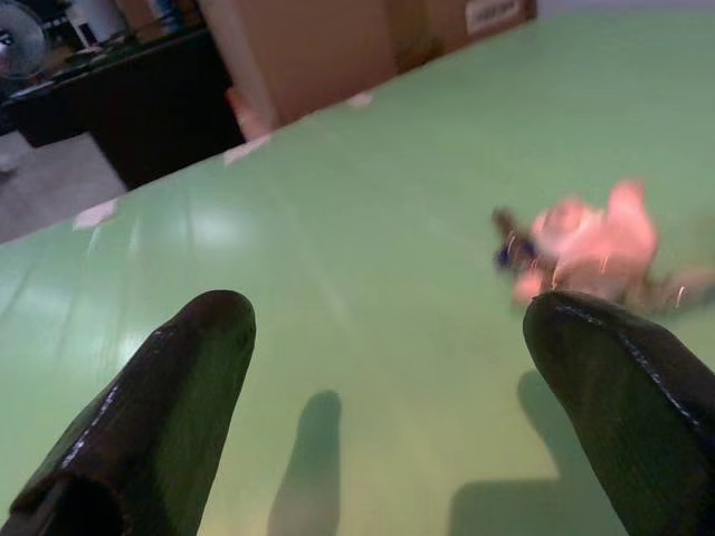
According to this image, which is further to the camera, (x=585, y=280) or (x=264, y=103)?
(x=264, y=103)

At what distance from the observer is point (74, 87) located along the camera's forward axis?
2.525 ft

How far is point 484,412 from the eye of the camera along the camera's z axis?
142 millimetres

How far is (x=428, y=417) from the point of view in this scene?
14.6cm

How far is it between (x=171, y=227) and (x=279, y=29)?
230 millimetres

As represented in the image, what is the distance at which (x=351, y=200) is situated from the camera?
283 millimetres

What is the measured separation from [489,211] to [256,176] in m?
0.20

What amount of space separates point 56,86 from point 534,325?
926 millimetres

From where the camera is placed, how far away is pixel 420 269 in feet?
0.68

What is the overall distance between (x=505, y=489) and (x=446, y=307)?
0.07 meters

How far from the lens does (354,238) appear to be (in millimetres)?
245

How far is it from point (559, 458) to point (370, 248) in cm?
13.5

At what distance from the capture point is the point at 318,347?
18.6 centimetres

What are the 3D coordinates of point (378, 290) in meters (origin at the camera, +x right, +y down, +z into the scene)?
(0.008, 0.008, 0.204)

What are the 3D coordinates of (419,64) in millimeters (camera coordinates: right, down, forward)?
(66, -229, 491)

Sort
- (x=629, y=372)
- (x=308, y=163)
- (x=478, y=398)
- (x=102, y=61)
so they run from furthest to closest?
(x=102, y=61) > (x=308, y=163) > (x=478, y=398) > (x=629, y=372)

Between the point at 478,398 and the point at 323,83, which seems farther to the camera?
the point at 323,83

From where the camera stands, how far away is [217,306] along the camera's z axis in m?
0.09

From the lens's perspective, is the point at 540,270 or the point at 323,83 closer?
the point at 540,270

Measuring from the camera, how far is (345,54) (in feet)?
1.50

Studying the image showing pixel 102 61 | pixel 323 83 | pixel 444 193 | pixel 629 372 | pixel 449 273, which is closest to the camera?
pixel 629 372

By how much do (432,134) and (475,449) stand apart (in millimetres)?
249

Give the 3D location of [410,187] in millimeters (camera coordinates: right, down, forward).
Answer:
(31, -52, 274)
